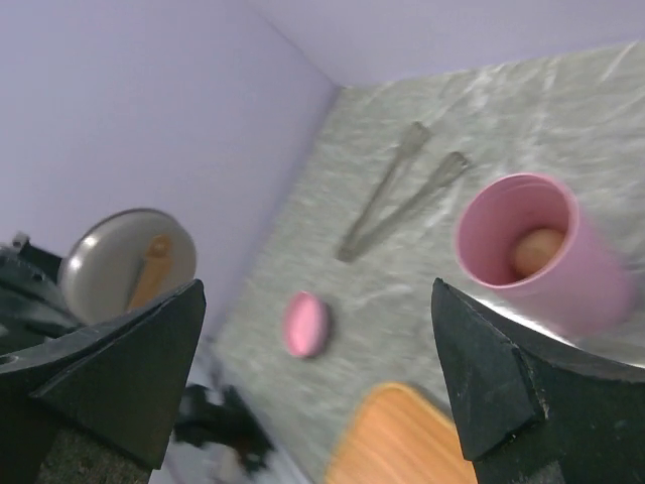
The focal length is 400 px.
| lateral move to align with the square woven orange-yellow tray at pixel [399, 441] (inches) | 3.6 right |
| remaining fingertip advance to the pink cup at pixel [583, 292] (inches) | 3.9 |
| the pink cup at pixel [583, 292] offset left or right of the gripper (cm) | 22.0 right |
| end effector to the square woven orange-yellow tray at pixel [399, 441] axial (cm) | 4.0 |
